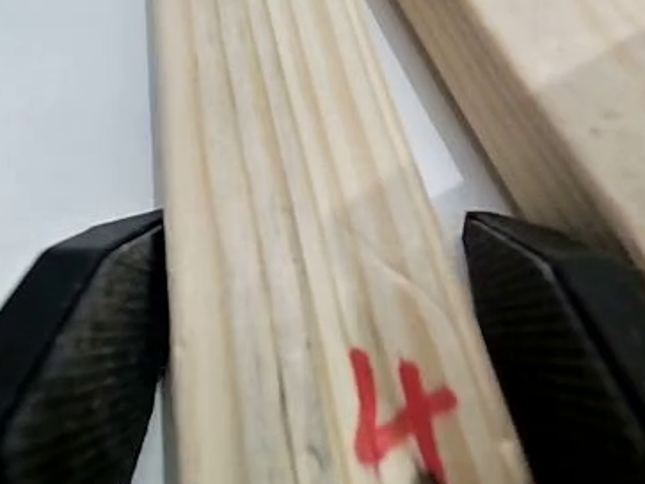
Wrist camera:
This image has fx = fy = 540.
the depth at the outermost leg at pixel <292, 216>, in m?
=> 0.082 m
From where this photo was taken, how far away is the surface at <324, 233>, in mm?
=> 81 mm
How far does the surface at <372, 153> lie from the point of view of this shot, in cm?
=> 8.7 cm
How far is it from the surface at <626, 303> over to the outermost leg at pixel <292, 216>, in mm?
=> 46 mm
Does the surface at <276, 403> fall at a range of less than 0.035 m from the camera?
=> No
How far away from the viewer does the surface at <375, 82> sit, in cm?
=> 9.2 cm
